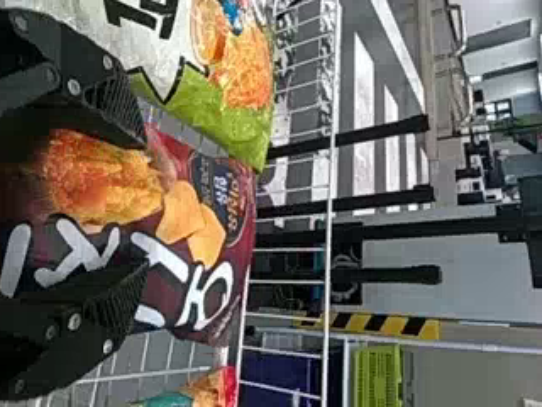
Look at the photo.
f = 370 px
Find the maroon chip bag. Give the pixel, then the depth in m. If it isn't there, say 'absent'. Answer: <205, 199>, 0.23 metres
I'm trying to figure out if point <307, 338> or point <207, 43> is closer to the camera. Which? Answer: point <207, 43>
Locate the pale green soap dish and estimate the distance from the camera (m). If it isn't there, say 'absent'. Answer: absent
